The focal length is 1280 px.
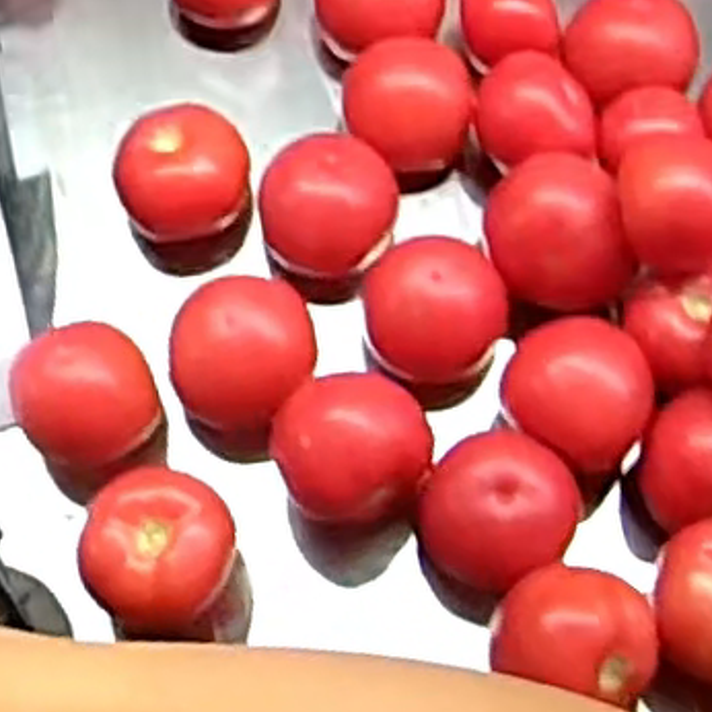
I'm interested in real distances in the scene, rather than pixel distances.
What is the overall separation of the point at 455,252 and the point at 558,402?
0.315 feet

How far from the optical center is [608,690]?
21.89 inches

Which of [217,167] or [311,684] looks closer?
[311,684]

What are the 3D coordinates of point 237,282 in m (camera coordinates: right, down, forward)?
(-0.059, -0.037, 0.641)

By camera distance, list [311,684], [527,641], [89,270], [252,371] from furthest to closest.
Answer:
[89,270], [252,371], [527,641], [311,684]

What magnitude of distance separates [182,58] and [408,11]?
16.1cm

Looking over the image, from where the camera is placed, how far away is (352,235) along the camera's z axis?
666 mm

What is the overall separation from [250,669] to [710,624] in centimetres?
29.9

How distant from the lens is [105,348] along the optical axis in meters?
0.63

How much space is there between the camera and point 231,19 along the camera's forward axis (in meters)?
0.76

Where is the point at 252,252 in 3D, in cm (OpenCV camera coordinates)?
(-5.9, -6.0, 73.7)

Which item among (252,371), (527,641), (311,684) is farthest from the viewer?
(252,371)

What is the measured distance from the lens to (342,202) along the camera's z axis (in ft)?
2.16

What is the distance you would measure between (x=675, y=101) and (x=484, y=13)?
0.392ft

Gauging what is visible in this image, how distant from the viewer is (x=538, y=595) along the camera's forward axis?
1.868ft

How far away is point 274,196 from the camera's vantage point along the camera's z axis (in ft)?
2.20

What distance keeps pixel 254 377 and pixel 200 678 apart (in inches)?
12.32

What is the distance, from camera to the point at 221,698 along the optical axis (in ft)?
1.06

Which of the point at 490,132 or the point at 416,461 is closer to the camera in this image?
the point at 416,461

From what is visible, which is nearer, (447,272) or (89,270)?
(447,272)

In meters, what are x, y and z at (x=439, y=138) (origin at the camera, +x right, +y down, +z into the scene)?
(0.045, -0.118, 0.693)

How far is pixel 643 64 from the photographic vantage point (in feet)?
2.25

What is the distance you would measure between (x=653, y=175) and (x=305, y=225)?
0.18 metres
